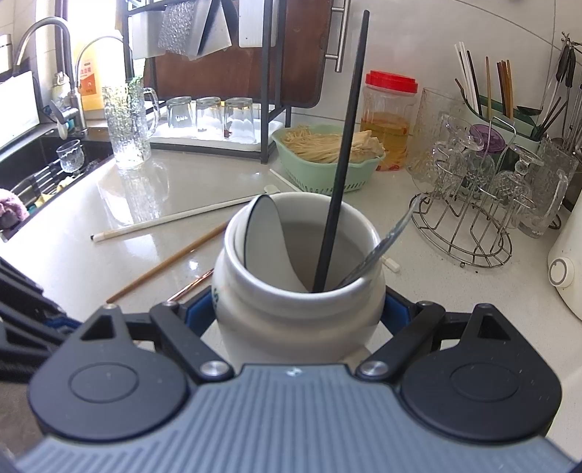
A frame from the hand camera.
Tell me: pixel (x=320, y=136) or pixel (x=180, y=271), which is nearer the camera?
Pixel (x=180, y=271).
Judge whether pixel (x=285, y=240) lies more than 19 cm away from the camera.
No.
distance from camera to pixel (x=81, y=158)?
Roughly 50.1 cm.
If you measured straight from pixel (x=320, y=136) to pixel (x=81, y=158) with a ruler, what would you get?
Roughly 57.7 cm.
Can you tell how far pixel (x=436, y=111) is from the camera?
Roughly 36.5 cm.
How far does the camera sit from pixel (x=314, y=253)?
Roughly 13.4 cm.
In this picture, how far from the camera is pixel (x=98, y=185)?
Roughly 36.8 cm.
